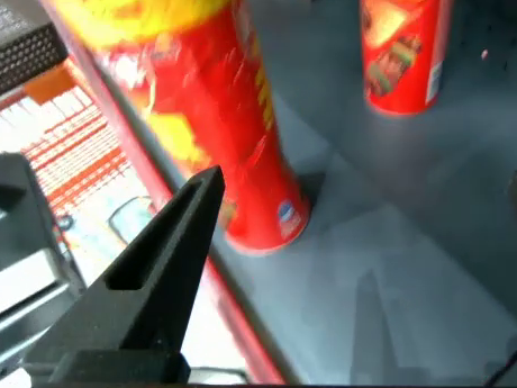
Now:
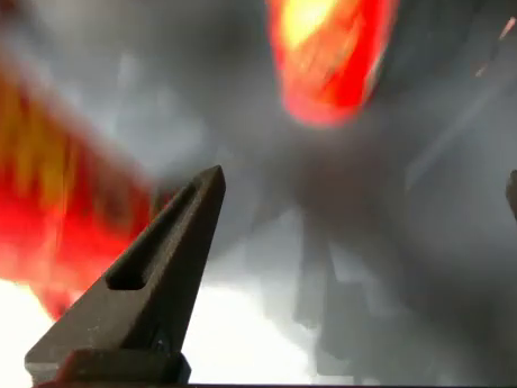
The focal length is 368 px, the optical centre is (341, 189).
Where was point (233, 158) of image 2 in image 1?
[325, 137]
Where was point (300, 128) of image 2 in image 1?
[378, 121]
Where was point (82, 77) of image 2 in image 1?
hidden
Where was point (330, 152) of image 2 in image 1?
[400, 138]
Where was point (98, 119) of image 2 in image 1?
hidden
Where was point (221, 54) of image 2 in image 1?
[324, 72]
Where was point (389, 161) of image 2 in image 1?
[448, 147]
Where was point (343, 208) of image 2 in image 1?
[407, 177]
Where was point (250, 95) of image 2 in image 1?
[342, 98]
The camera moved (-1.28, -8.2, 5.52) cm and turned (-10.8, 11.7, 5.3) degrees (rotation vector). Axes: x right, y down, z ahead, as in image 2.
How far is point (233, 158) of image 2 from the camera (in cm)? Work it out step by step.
Same point in image 1: (325, 137)
Lens distortion: small
Corrected for the turn = (325, 137) rotated by (10.8, -11.7, -5.3) degrees = (237, 66)
Parallax in y = 66 - 158 = -92 px
Pixels from centre = 66 - 189 = -123 px
Depth = (focal length * move down - pixels from centre * move ahead) / parallax = (368 * (-8.2) - (-123) * 5.52) / (-92) = (-3017.6 - (-678.96)) / (-92) = -2338.64 / (-92) = 25.4 cm
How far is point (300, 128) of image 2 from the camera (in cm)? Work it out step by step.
Same point in image 1: (378, 121)
Lens distortion: small
Corrected for the turn = (378, 121) rotated by (10.8, -11.7, -5.3) degrees = (292, 46)
Parallax in y = 46 - 128 = -82 px
Pixels from centre = 46 - 189 = -143 px
Depth = (focal length * move down - pixels from centre * move ahead) / parallax = (368 * (-8.2) - (-143) * 5.52) / (-82) = (-3017.6 - (-789.36)) / (-82) = -2228.24 / (-82) = 27.2 cm
